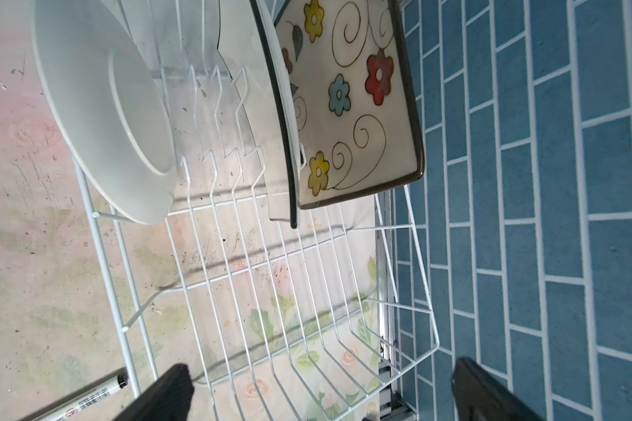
**Question:** Toward the round plate at pixel [101, 93], does the dish rack at pixel [260, 274] need to move up or down in the image?
**Answer:** up

**Question:** Look at the dish rack at pixel [260, 274]: is the round plate at pixel [101, 93] to its left or its right in the photo?
**Answer:** left

**Question:** Would a robot that picked up the round plate at pixel [101, 93] and carried it to the dish rack at pixel [260, 274] need to move it farther from the camera or closer to the camera?
**Answer:** farther

